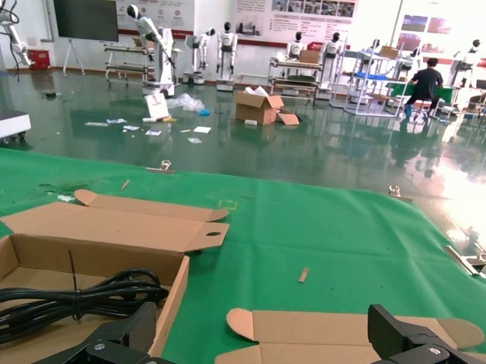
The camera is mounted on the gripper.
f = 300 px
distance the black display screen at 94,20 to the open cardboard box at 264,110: 445.9 cm
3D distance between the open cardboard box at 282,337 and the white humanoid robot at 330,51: 645.5 cm
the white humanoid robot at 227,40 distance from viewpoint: 623.6 cm
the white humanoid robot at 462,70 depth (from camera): 500.1 cm
